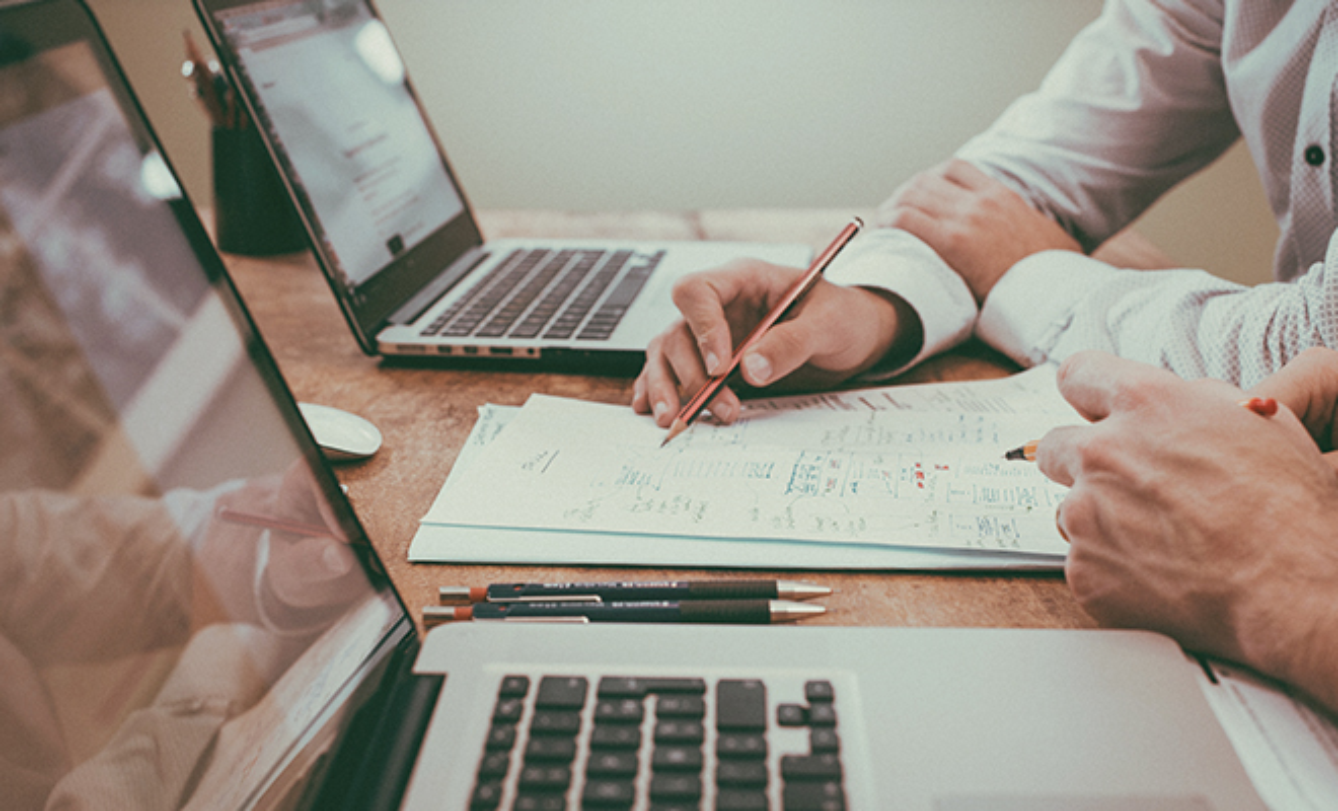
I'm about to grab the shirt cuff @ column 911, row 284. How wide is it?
7.7 cm.
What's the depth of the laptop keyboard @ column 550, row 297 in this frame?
60.6 cm.
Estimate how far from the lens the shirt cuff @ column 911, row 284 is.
55.6 cm.
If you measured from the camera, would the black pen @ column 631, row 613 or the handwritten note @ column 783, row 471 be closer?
The black pen.
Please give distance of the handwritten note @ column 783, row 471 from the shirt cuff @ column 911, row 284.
17.5 cm.
